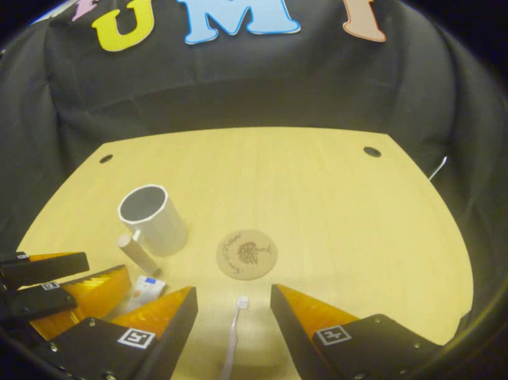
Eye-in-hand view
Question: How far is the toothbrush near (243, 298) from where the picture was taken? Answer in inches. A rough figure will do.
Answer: It's 9 inches away.

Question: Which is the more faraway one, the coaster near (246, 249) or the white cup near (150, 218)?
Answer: The more distant is the coaster.

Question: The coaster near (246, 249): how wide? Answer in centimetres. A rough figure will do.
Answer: Roughly 8 centimetres.

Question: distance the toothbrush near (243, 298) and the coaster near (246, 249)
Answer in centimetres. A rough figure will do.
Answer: Roughly 8 centimetres in a straight line.

